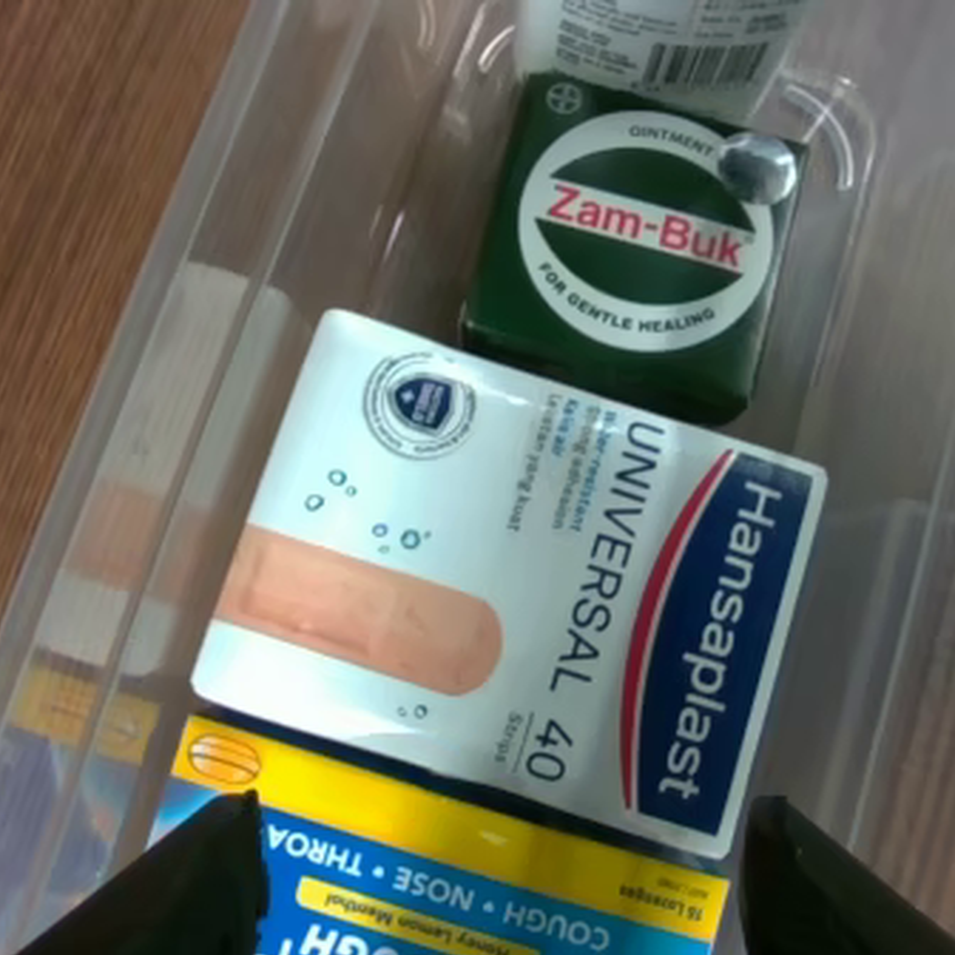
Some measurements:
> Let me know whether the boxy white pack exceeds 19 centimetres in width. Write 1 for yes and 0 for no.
0
